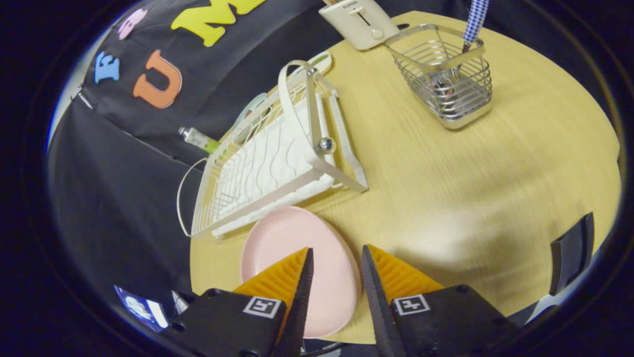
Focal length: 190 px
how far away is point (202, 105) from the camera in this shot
715 millimeters.
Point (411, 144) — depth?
198 millimeters.
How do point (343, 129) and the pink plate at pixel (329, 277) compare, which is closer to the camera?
The pink plate at pixel (329, 277).
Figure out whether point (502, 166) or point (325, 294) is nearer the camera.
Point (502, 166).
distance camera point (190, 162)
997 millimeters.
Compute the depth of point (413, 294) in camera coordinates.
72 millimeters.
